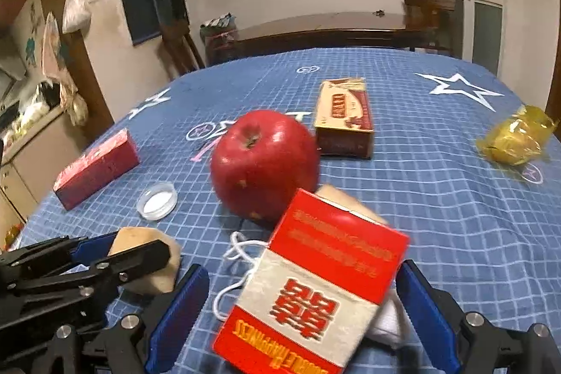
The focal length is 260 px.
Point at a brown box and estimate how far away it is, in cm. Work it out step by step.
Pixel: (344, 131)
Opposite edges: (314, 118), (371, 118)
Span in pixels = 371 - 314 = 57 px
Real span ≈ 5.1 cm
Distance from the camera = focal length × real span / span in pixels = 260 × 5.1 / 57 = 23.3 cm
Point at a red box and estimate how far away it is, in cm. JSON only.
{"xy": [311, 299], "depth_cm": 10.4}
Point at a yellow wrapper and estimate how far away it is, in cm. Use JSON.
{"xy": [518, 140], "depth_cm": 17.8}
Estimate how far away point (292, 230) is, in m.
0.12
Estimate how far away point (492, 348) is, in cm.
5.2
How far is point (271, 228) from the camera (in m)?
0.18
